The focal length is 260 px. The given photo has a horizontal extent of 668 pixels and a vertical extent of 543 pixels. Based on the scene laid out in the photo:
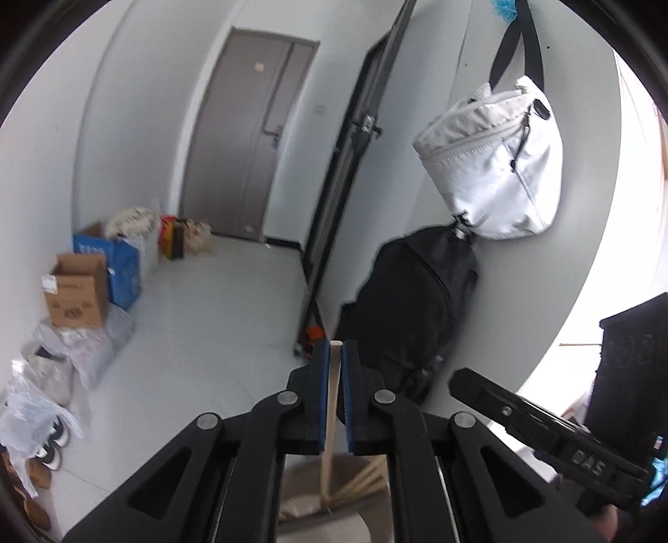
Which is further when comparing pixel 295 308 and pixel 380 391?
pixel 295 308

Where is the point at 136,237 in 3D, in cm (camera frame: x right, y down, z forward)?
(-94.5, -23.1, 95.7)

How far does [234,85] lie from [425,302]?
7.693 feet

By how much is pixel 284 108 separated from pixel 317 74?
439 millimetres

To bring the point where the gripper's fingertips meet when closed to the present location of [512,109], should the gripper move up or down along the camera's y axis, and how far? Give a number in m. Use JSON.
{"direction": "up", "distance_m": 0.235}

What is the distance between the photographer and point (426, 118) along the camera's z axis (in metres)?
0.648

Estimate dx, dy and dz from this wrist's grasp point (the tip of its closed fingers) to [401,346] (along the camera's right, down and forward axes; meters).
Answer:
(0.113, 0.067, 0.276)

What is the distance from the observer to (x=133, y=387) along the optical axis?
64.5cm

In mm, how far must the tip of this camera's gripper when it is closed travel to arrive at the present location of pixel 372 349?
355

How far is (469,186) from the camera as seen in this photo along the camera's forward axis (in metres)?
0.288

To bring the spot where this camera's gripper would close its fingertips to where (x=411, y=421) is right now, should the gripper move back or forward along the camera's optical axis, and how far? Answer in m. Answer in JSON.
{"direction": "back", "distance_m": 0.067}

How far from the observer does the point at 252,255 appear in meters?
2.016

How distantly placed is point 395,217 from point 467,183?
0.511m

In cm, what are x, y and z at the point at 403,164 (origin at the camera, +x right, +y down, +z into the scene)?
(23.5, -40.3, 77.0)

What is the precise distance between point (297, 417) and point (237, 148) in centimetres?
234.1

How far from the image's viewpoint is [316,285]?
39.36 inches

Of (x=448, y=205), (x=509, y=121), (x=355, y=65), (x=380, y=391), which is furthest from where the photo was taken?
(x=355, y=65)

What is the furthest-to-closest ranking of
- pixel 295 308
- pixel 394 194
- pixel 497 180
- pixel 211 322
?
pixel 295 308
pixel 211 322
pixel 394 194
pixel 497 180

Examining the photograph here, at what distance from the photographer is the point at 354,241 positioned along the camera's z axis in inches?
43.18

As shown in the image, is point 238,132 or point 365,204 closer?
point 365,204

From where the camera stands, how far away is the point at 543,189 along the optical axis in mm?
243

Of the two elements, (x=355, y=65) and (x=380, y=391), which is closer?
(x=380, y=391)

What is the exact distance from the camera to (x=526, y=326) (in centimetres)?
31.3

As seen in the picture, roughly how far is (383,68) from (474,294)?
799 millimetres

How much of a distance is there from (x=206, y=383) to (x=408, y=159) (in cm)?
105.1

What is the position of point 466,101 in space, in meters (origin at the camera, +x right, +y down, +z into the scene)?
(0.235, -0.322, 0.319)

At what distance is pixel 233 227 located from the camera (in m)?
2.226
